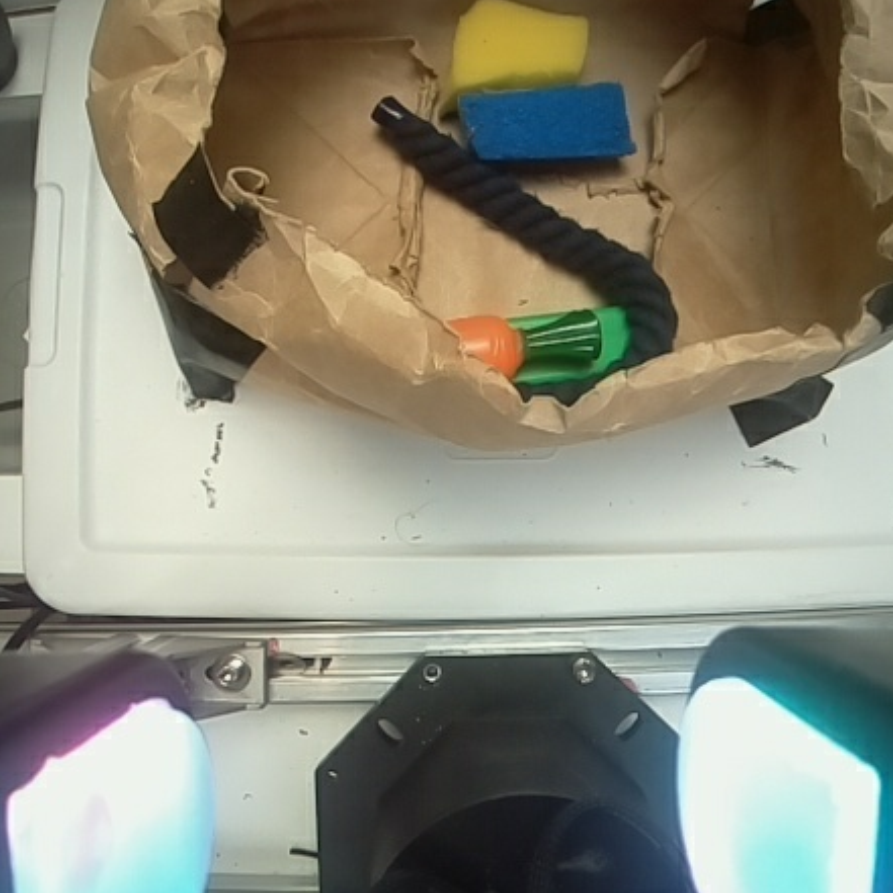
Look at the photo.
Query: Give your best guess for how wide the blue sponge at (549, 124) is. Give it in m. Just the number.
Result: 0.030
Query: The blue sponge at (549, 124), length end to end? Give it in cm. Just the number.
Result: 6.8
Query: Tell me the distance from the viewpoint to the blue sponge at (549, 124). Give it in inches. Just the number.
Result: 10.4
